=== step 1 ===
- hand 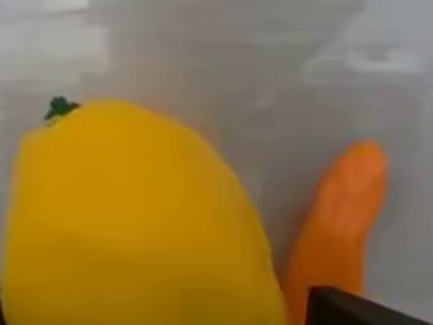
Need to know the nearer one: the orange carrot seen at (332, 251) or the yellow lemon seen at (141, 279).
the yellow lemon
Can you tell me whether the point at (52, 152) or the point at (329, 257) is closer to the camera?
the point at (52, 152)
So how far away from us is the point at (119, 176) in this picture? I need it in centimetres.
approximately 9.2 centimeters
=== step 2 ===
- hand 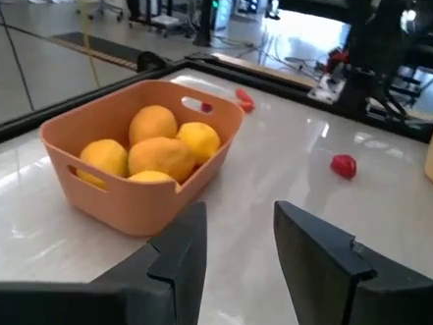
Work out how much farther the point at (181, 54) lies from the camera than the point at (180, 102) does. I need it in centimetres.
approximately 337.1 centimeters
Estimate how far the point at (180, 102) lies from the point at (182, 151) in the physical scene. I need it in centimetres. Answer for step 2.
approximately 10.4 centimeters
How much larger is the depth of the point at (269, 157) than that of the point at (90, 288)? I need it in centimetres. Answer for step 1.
approximately 3.5 centimeters
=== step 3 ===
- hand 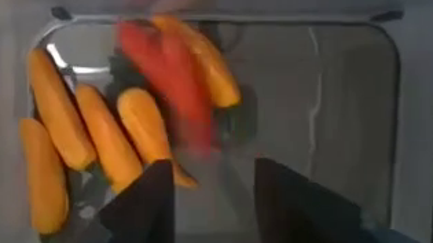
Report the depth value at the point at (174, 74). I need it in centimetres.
approximately 19.5 centimeters
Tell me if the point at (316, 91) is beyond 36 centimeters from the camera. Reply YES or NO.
NO
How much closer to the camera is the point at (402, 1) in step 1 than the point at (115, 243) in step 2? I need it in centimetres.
17.7 centimeters
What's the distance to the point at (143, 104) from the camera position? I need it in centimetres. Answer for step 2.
approximately 42.6 centimeters
